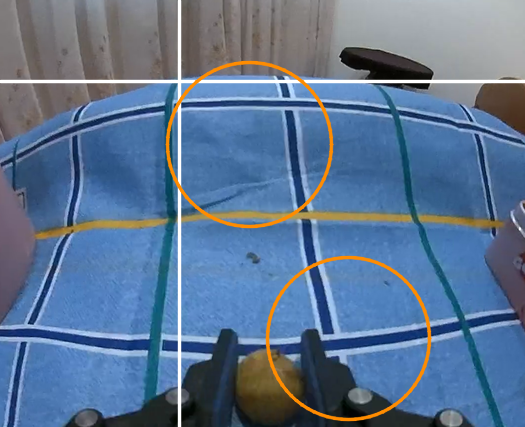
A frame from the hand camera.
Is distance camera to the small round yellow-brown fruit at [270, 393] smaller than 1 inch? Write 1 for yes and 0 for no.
0
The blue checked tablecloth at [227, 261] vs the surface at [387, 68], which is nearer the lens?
The blue checked tablecloth at [227, 261]
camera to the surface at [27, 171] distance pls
Approx. 7.7 inches
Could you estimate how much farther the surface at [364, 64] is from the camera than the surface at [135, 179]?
Approx. 56.9 inches
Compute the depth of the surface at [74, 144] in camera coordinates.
Approx. 7.5 inches
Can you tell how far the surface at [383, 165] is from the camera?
Approx. 7.6 inches
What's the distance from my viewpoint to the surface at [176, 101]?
Approx. 7.6 inches
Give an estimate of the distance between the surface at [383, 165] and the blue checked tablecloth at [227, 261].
Approx. 4.7 inches
